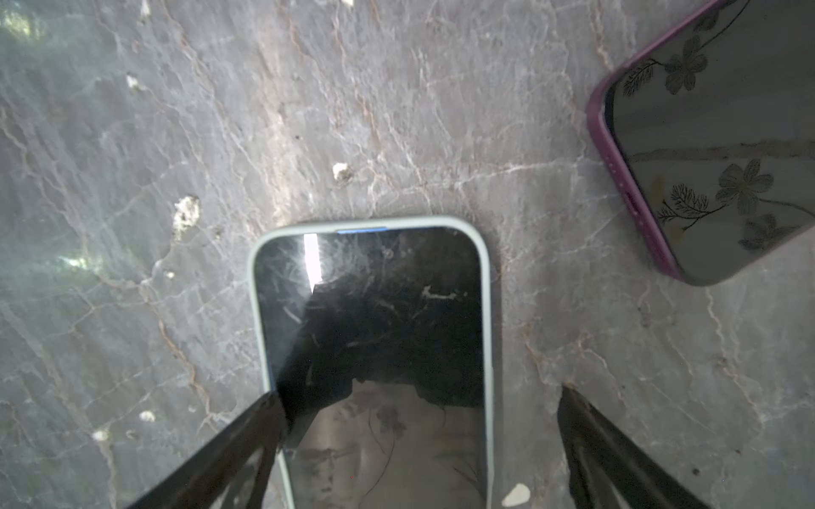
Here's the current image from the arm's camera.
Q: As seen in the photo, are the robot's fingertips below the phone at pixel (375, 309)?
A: yes
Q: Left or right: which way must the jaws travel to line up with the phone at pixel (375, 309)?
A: left
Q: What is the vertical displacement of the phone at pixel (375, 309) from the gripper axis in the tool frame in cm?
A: 3.0 centimeters up
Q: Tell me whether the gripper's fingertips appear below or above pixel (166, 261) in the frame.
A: below
